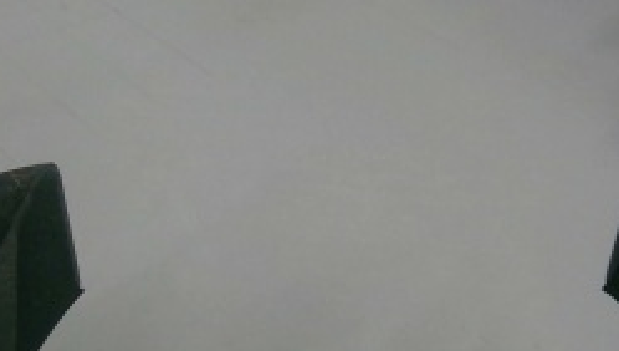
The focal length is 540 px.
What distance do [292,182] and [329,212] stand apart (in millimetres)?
20

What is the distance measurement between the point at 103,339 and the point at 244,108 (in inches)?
4.60

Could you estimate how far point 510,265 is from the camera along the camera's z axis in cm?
18.6

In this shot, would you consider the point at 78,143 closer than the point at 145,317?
No

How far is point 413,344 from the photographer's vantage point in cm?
15.9

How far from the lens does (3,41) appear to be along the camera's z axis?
0.248 metres

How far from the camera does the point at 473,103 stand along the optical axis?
0.258 metres

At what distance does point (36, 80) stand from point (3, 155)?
0.047m

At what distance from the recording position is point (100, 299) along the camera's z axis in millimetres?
158

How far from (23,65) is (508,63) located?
0.770 ft

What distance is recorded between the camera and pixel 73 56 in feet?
0.809

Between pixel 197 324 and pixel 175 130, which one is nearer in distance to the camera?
pixel 197 324

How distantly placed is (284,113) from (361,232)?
7.1 cm

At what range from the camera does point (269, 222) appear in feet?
0.617

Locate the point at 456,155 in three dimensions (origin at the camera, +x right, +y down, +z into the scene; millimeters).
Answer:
(62, -8, 227)

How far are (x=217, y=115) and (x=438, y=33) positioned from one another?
0.473 feet

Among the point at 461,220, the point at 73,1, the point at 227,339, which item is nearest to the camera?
the point at 227,339

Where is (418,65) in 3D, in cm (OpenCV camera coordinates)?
(5.5, -5.5, 27.7)

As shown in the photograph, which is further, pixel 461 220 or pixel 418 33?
pixel 418 33

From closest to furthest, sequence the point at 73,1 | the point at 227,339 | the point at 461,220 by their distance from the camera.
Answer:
the point at 227,339 → the point at 461,220 → the point at 73,1

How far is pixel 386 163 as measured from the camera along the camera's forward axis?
0.717ft

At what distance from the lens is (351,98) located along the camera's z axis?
248mm

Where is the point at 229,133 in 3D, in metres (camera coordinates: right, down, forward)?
(-0.032, -0.017, 0.221)
